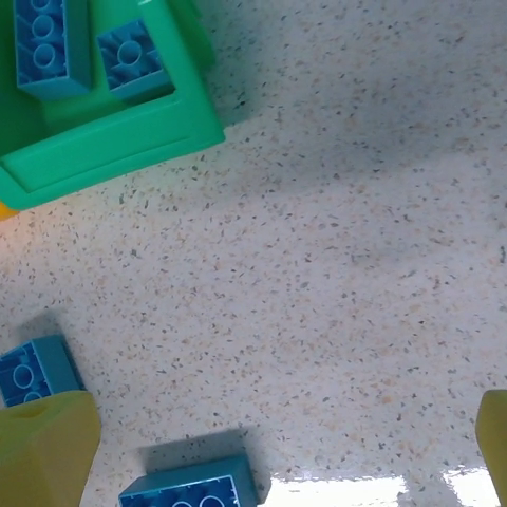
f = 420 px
### How much should the claw move across and up or down to aim at the green square plastic bin at <36, 152>?
(A) right 4.6 inches, up 1.2 inches (B) left 4.6 inches, up 1.2 inches (C) left 4.6 inches, down 1.2 inches (D) right 4.6 inches, down 1.2 inches
B

### How far in front of the tool tip does the blue brick at <36, 370> sit along the approach axis, ignoring sideways offset?
(A) 6.6 inches (B) 4.1 inches
B

### What distance lies between the blue lego at <50, 26> and the tips of the gripper?
(A) 5.5 inches (B) 9.6 inches
B

### Figure out whether the blue brick at <36, 370> lies left or right of the hand.
(A) right (B) left
B

### how far in front of the tool tip is the green square plastic bin at <36, 152>, along the approach
(A) 1.9 inches (B) 3.1 inches (C) 5.0 inches
C

